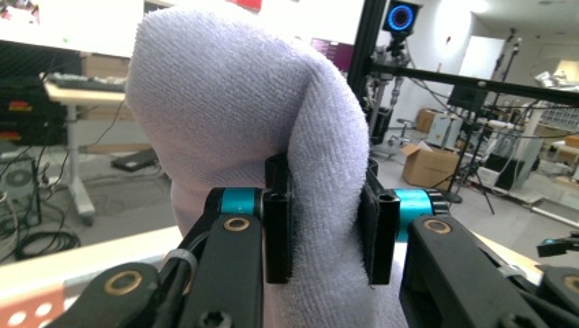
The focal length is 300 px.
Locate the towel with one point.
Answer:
(232,123)

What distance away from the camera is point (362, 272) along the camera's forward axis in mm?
83

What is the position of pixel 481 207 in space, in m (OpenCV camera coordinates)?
(1.759, 0.396, 2.703)

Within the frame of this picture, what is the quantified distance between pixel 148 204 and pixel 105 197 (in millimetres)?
244

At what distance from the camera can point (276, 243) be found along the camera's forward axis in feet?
0.25

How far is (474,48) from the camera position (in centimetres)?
441.8

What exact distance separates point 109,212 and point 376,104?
323.3 cm

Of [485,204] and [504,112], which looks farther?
[504,112]

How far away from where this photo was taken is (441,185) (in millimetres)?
2871

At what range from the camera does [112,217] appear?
1554mm

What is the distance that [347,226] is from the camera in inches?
3.28

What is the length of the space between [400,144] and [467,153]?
47.11 inches

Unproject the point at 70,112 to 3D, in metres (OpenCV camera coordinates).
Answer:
(-1.166, -0.272, 1.562)

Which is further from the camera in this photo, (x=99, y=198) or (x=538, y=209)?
(x=538, y=209)

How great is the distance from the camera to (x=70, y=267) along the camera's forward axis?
0.39 m

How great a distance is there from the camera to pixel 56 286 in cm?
23.8

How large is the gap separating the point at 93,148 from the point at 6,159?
1035mm

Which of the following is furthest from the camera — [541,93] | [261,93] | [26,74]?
[26,74]
